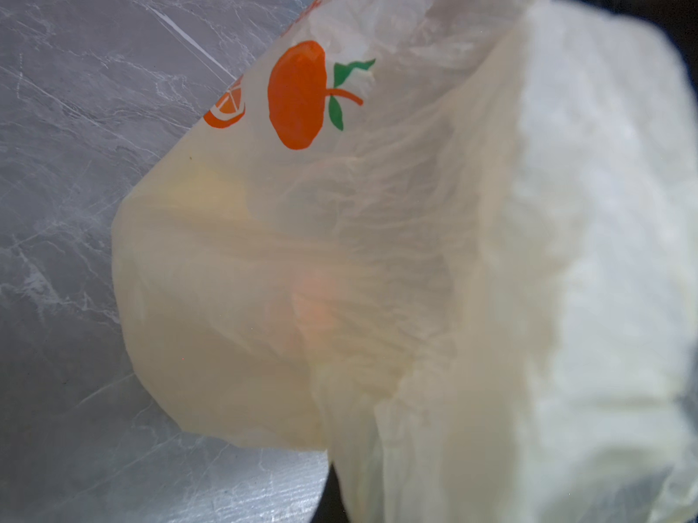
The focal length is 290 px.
Checking the point at (29, 383) against the point at (27, 35), the one with less depth is the point at (29, 383).
Checking the point at (15, 403) against the point at (45, 157), the one with less depth is the point at (15, 403).
The point at (19, 403) appears at a camera distance of 0.193 m.
The picture puts the point at (44, 269) at a depth of 0.213 m.
The picture puts the point at (131, 492) at a depth of 0.193 m.
Going straight from the point at (19, 403) to the point at (27, 35) covers 0.271 m.
The estimated distance from the point at (44, 269) to the point at (29, 383) is 0.069 m.
